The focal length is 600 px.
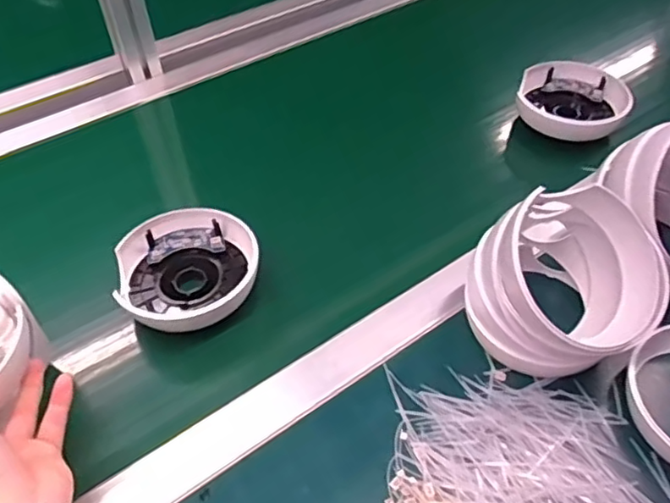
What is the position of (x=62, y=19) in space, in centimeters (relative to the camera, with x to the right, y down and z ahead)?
(-55.8, -47.4, 121.8)

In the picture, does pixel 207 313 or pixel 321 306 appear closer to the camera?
pixel 207 313

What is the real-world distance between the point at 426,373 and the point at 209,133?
66.6 cm

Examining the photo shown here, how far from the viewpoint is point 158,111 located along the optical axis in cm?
76.7

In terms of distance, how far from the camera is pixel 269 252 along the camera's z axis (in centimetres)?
102.3

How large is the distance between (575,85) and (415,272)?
360 mm

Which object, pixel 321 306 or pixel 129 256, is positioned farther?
pixel 321 306

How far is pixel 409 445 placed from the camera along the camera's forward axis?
1.341 ft

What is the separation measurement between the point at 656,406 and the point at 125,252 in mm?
430

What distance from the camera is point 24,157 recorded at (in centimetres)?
65.6

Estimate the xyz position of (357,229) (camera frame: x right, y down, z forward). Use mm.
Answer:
(35, -36, 947)

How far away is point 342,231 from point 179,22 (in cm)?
112.4

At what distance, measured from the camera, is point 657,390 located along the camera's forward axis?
0.442 meters

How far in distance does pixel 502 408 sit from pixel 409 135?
1.639ft

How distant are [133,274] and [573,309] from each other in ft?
1.235

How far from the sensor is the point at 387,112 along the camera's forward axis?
2.808ft

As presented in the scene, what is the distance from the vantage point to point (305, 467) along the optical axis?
401mm

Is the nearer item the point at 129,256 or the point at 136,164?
the point at 129,256

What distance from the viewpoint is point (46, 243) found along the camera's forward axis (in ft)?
2.205

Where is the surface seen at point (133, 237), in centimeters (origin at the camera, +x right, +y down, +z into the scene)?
(-17.0, -1.2, 50.4)

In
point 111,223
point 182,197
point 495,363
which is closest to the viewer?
point 495,363

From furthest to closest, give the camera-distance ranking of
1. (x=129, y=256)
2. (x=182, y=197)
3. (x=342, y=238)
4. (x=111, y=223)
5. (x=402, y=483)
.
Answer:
(x=342, y=238)
(x=182, y=197)
(x=111, y=223)
(x=129, y=256)
(x=402, y=483)

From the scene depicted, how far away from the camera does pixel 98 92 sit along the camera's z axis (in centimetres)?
74.0
